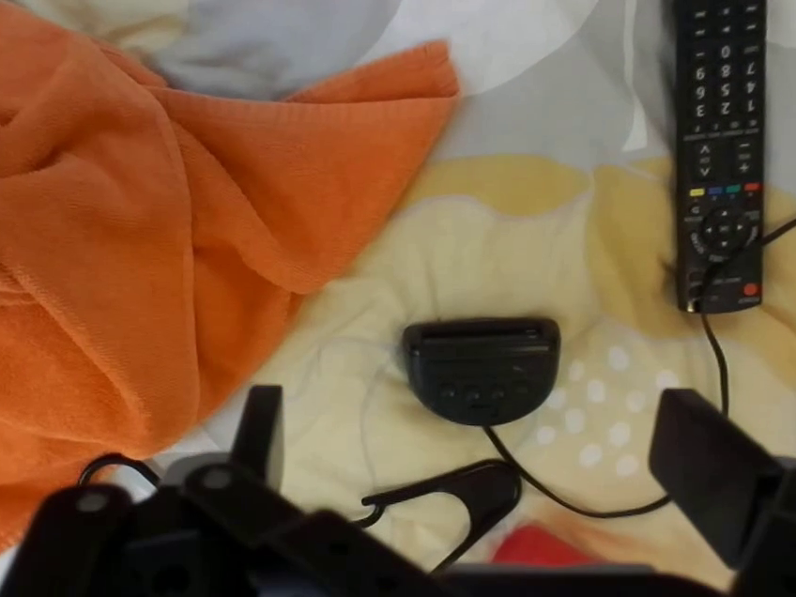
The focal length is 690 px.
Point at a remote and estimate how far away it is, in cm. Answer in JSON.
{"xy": [717, 38], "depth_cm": 39.7}
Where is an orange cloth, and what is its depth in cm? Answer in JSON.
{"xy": [41, 233], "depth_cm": 33.8}
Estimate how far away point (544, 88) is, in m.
0.421
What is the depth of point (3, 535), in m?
0.468
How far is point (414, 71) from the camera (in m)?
0.421
